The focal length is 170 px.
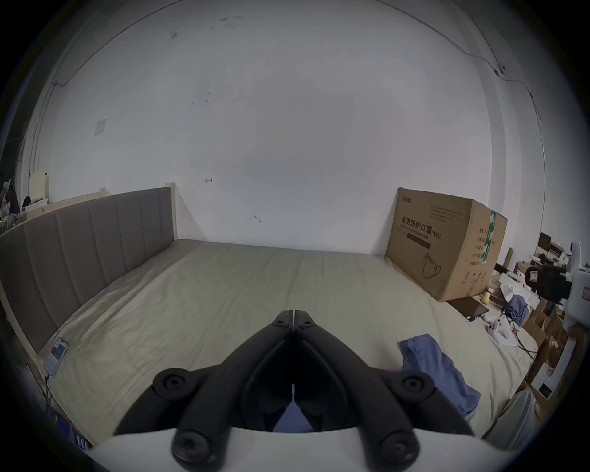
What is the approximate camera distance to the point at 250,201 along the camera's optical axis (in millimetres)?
1033

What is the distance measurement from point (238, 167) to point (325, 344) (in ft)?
3.516

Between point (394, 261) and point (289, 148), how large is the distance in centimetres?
99.8

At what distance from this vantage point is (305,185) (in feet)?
3.351

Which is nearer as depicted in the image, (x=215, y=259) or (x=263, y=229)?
(x=215, y=259)

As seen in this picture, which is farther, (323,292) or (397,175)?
(397,175)

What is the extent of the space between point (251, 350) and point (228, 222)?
1086 millimetres

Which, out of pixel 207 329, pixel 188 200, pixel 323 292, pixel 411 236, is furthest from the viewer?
pixel 188 200

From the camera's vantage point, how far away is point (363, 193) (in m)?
1.050

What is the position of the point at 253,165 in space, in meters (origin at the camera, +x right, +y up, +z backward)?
(-0.246, 0.424, -0.970)

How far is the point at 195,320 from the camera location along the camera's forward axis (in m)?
0.426

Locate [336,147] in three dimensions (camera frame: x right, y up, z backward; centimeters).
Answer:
(25.2, 54.3, -95.8)

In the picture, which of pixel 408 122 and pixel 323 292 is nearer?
pixel 323 292

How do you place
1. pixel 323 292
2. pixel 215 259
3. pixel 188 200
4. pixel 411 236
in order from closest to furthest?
pixel 323 292
pixel 215 259
pixel 411 236
pixel 188 200

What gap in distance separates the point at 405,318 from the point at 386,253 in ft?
2.442

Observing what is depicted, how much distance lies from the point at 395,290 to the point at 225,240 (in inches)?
40.68

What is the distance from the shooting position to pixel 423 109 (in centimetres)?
85.0

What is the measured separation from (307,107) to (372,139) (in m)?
0.462

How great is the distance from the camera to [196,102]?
801 mm

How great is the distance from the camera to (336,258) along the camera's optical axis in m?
1.020

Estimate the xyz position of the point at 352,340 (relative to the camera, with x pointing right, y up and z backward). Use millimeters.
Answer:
(166, -299, -429)

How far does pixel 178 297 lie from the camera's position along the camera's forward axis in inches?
19.69

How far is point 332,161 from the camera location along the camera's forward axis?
3.231ft
